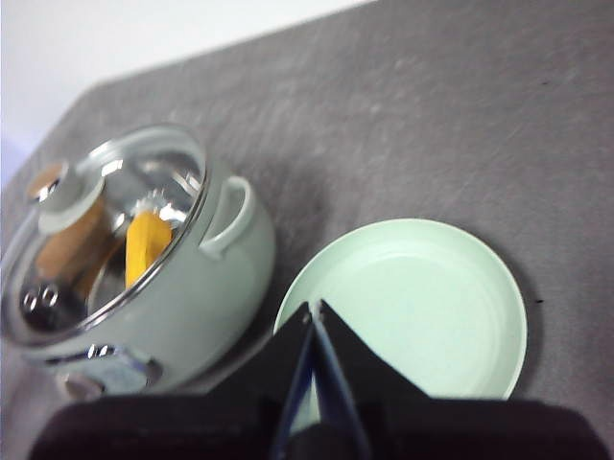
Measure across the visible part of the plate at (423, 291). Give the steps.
Actual size ≈ 19.0 cm
Edges: (315, 257), (525, 346)
Size in the image = √((525 - 315)² + (346 - 257)²) = 228 px
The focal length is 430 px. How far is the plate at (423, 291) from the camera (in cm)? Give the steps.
Depth = focal length × actual size / size in the image = 430 × 19.0 / 228 = 35.8 cm
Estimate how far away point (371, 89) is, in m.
0.567
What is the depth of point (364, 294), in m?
0.386
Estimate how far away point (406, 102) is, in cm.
52.2
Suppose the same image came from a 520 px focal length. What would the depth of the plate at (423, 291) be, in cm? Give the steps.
Depth = focal length × actual size / size in the image = 520 × 19.0 / 228 = 43.3 cm
